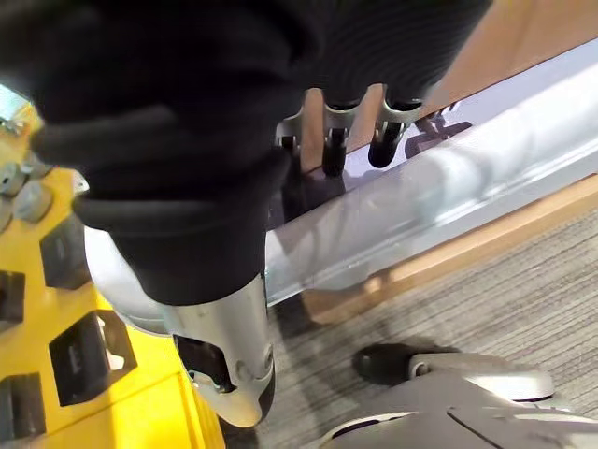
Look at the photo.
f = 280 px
What distance separates the point seen at x=420, y=200 from the camera? Report lengths in millimetres. -> 118mm.
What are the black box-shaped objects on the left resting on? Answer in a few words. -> a yellow surface
closer one? the surface at x=452, y=413 / the surface at x=20, y=404 -> The surface at x=452, y=413.
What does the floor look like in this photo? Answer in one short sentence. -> The floor is grey with a streaky, striped pattern.
Find the difference in distance from the camera, the surface at x=139, y=381 versus the surface at x=150, y=280. Report lengths in millimetres. -> 388mm.
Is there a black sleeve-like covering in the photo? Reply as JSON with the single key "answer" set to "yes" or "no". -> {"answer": "yes"}
